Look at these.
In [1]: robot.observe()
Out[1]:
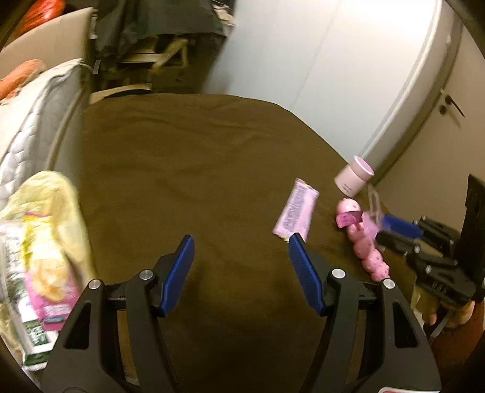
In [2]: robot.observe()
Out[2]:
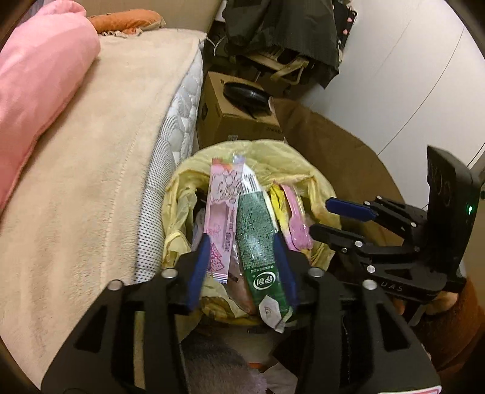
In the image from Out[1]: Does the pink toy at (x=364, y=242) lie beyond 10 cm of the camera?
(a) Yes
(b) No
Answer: (a)
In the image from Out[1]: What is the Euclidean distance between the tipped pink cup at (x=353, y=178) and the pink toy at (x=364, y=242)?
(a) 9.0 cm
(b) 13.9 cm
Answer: (b)
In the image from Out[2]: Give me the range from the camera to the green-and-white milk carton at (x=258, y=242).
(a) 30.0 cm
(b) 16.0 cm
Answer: (b)
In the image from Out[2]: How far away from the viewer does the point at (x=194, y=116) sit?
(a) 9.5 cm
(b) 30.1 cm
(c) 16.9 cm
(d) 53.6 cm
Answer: (b)
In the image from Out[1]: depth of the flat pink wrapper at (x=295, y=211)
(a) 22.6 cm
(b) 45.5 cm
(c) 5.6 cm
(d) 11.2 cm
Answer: (a)
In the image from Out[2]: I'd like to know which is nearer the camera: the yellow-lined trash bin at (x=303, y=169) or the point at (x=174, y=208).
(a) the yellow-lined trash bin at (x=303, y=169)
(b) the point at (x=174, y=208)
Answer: (b)
